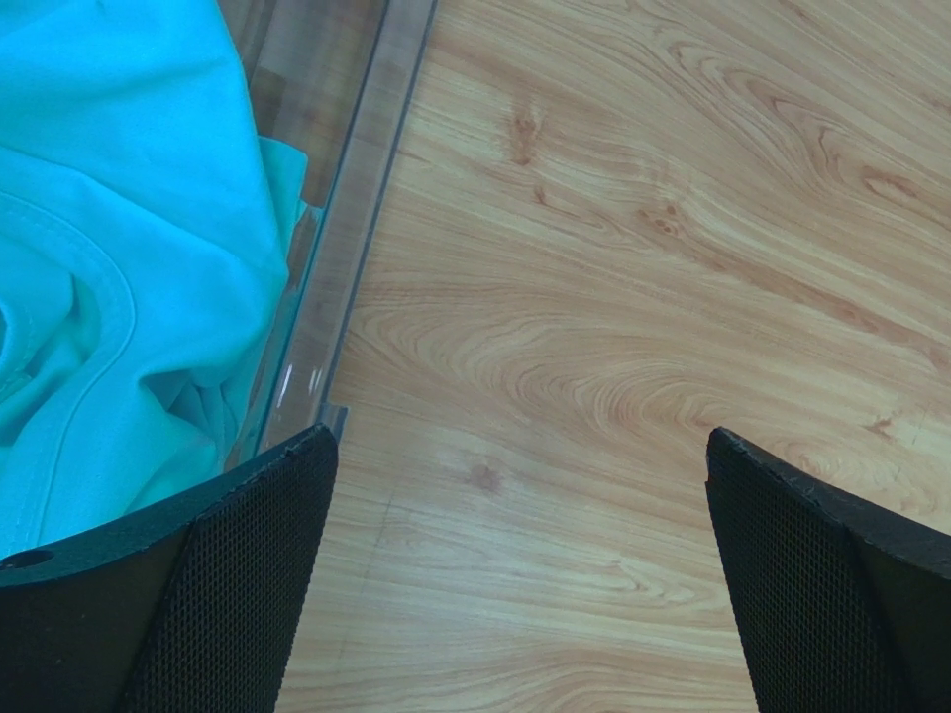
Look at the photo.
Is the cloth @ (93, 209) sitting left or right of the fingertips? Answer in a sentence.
The cloth @ (93, 209) lies to the gripper's left.

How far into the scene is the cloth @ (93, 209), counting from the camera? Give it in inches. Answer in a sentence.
In this image, the depth of the cloth @ (93, 209) is roughly 7.8 inches.

